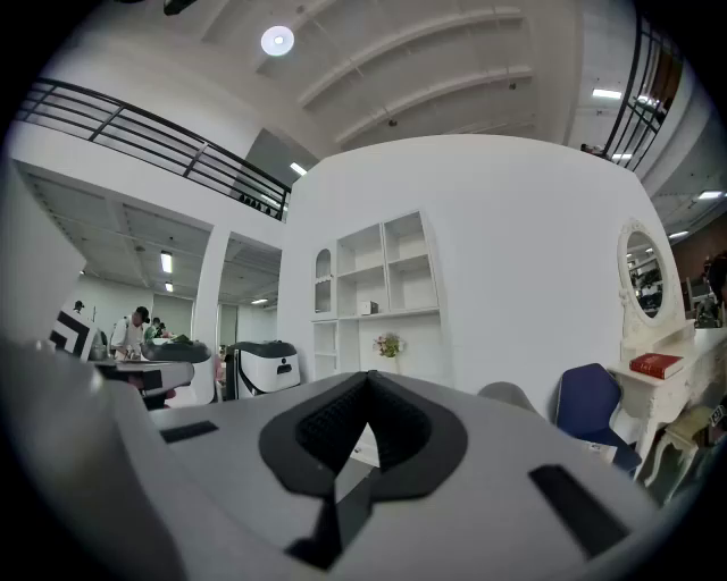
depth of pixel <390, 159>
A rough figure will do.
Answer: 5 ft
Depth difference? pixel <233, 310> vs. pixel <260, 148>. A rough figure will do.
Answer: 12 ft
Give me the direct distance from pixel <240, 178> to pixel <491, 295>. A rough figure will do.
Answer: 11 ft
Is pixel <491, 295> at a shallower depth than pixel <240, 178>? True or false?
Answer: true
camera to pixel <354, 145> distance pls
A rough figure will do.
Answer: 13 ft
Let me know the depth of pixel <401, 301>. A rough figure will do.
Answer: 4 ft
